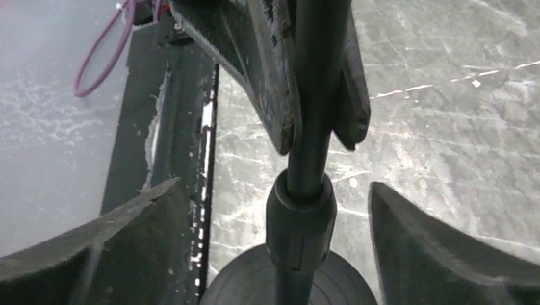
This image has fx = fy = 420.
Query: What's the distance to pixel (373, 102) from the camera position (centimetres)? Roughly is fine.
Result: About 39 centimetres
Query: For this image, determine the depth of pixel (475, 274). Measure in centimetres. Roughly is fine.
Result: About 7 centimetres
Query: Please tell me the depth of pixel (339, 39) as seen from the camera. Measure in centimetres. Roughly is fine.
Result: About 9 centimetres
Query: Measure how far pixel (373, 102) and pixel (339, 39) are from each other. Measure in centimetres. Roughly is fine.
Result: About 31 centimetres
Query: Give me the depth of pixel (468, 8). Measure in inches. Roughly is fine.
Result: About 16 inches
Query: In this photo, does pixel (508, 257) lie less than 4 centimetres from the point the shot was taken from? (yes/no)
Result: No
